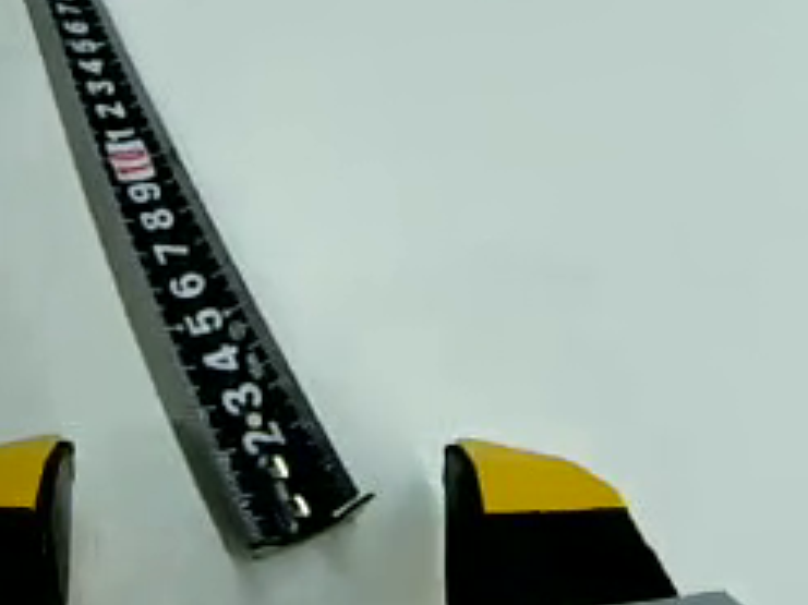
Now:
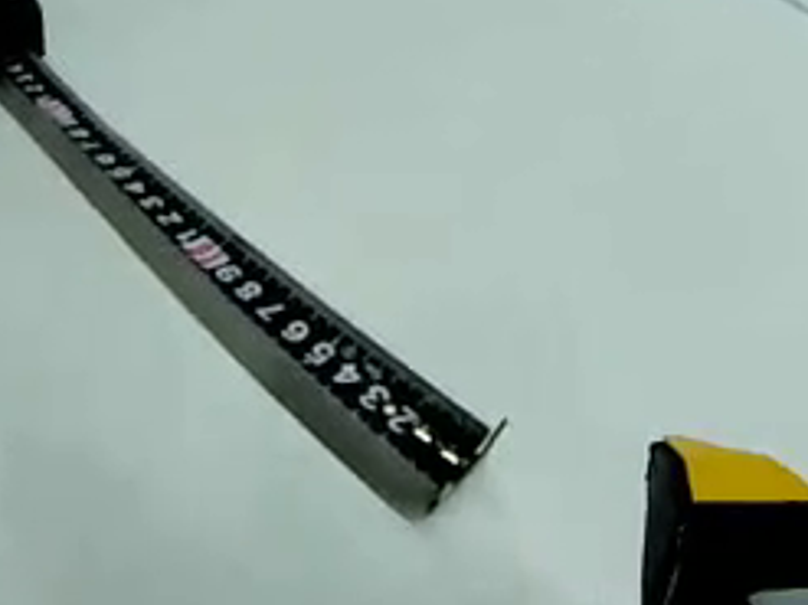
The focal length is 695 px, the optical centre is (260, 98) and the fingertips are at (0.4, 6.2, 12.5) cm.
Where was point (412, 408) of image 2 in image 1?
[281, 428]
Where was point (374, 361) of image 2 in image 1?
[260, 352]
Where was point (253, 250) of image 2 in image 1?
[181, 168]
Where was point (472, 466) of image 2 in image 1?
[326, 527]
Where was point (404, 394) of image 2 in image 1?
[277, 406]
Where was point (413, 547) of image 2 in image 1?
[227, 588]
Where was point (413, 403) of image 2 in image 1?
[284, 422]
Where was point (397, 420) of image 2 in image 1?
[257, 437]
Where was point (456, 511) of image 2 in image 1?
[293, 570]
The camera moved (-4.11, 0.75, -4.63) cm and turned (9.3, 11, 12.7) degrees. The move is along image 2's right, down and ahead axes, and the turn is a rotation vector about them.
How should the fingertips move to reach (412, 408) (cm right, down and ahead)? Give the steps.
Same point in image 1: (281, 428)
Lens distortion: large, but it mostly cancels out here
Corrected for the turn = (281, 428) rotated by (-9.3, -11, -12.7) degrees = (236, 581)
Parallax in x = 236 − 412 = -176 px
Pixels from centre = 236 − 260 = -24 px
Depth = (focal length × move right − pixels from centre × move ahead) / parallax = (695 × (-4.11) − (-24) × (-4.63)) / (-176) = (-2856.45 − 111.12) / (-176) = -2967.57 / (-176) = 16.9 cm
Right of the camera ≈ 4.0 cm
Down from the camera ≈ 8.3 cm
Offset = (right, down, depth) − fingertips = (4.0, 8.3, 16.9) − (0.4, 6.2, 12.5) = (3.6, 2.1, 4.4) cm
Between the fingers? no
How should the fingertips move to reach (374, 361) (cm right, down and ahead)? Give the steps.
Same point in image 1: (260, 352)
Lens distortion: large, but it mostly cancels out here
Corrected for the turn = (260, 352) rotated by (-9.3, -11, -12.7) degrees = (195, 501)
Parallax in x = 195 − 374 = -179 px
Pixels from centre = 195 − 260 = -65 px
Depth = (focal length × move right − pixels from centre × move ahead) / parallax = (695 × (-4.11) − (-65) × (-4.63)) / (-179) = (-2856.45 − 300.95) / (-179) = -3157.4 / (-179) = 17.6 cm
Right of the camera ≈ 3.1 cm
Down from the camera ≈ 7.1 cm
Offset = (right, down, depth) − fingertips = (3.1, 7.1, 17.6) − (0.4, 6.2, 12.5) = (2.7, 0.9, 5.1) cm
Between the fingers? no
